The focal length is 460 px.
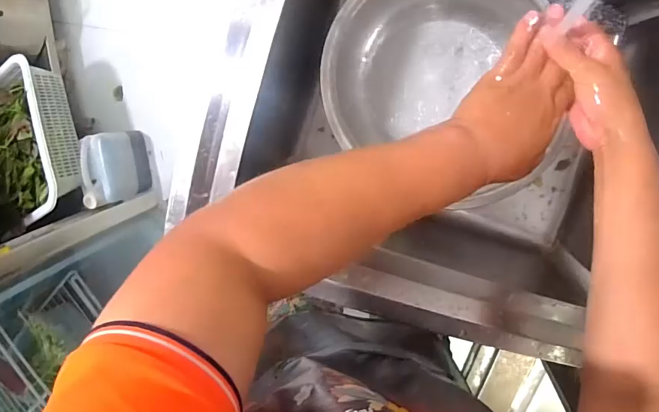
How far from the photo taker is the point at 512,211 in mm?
680

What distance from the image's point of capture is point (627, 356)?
272mm

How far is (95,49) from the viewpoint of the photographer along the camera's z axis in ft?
4.235

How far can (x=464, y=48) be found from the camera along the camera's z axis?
0.648 meters

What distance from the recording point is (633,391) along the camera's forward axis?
0.845ft

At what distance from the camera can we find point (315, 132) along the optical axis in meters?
0.724

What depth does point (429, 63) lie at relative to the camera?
2.163ft
